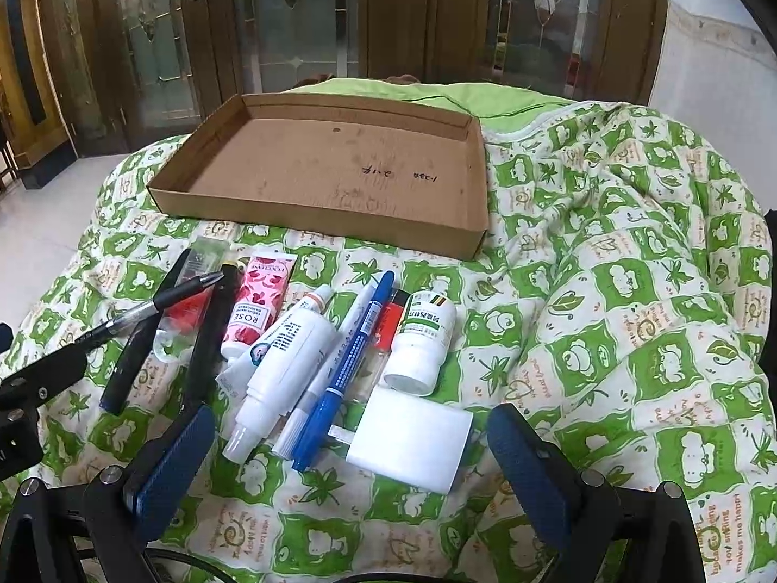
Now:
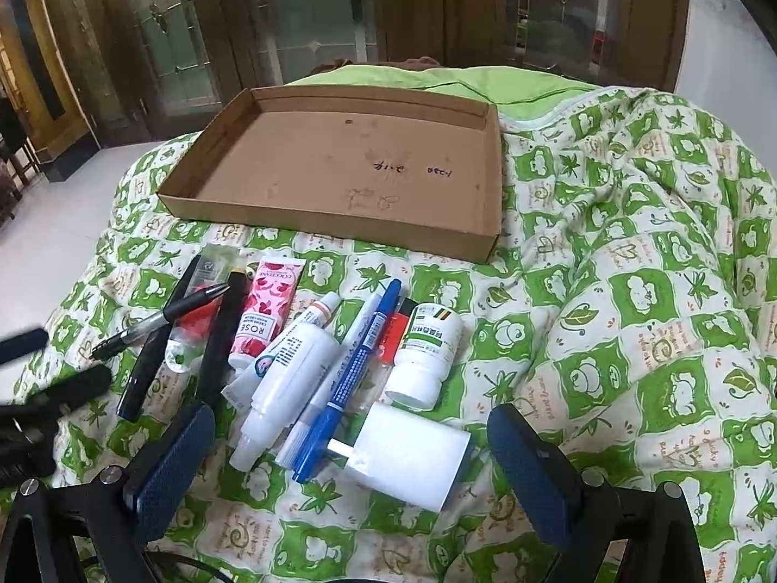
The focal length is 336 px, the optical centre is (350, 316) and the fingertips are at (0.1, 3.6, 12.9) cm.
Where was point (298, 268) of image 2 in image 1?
[290, 263]
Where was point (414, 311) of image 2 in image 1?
[409, 300]
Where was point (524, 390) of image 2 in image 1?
[518, 373]
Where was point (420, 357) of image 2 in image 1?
[419, 339]
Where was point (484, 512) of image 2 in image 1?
[492, 491]
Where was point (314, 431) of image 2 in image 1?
[313, 418]
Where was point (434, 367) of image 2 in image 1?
[433, 350]
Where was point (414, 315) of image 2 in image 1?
[409, 303]
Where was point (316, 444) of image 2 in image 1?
[316, 431]
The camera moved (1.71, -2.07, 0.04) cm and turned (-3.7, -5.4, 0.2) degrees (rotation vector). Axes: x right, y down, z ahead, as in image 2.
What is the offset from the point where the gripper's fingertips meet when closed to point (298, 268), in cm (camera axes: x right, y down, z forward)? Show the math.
In image 1: (290, 263)
Lens distortion: small
With the camera's turn undone = (290, 263) rotated by (3.7, 5.4, -0.2) degrees = (321, 241)
Shift in y = 241 - 268 = -27 px
Pixels from centre = 241 - 316 = -75 px
Depth = (focal length · move down - pixels from centre · move ahead) / shift = (336 · (-2.07) - (-75) · 0.04) / (-27) = (-695.52 - (-3)) / (-27) = -692.52 / (-27) = 25.6 cm
Right of the camera = (x - centre x) · depth / focal length = (298 - 350) · 25.6 / 336 = -4.0 cm
Down from the camera = (y - centre y) · depth / focal length = (268 - 316) · 25.6 / 336 = -3.7 cm
From the fingertips = (right, down, depth) - fingertips = (-4.0, -3.7, 25.6) - (0.1, 3.6, 12.9) = (-4.1, -7.3, 12.7) cm
Would closing now pinch that exact spot? no
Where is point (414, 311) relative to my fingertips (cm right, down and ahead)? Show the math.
In image 1: (409, 300)
Lens distortion: small
With the camera's turn undone = (409, 300) rotated by (3.7, 5.4, -0.2) degrees = (443, 277)
Shift in y = 277 - 311 = -34 px
Pixels from centre = 277 - 316 = -39 px
Depth = (focal length · move down - pixels from centre · move ahead) / shift = (336 · (-2.07) - (-39) · 0.04) / (-34) = (-695.52 - (-1.56)) / (-34) = -693.96 / (-34) = 20.4 cm
Right of the camera = (x - centre x) · depth / focal length = (414 - 350) · 20.4 / 336 = 3.9 cm
Down from the camera = (y - centre y) · depth / focal length = (311 - 316) · 20.4 / 336 = -0.3 cm
From the fingertips = (right, down, depth) - fingertips = (3.9, -0.3, 20.4) - (0.1, 3.6, 12.9) = (3.8, -3.9, 7.5) cm
Would closing now pinch that exact spot? no
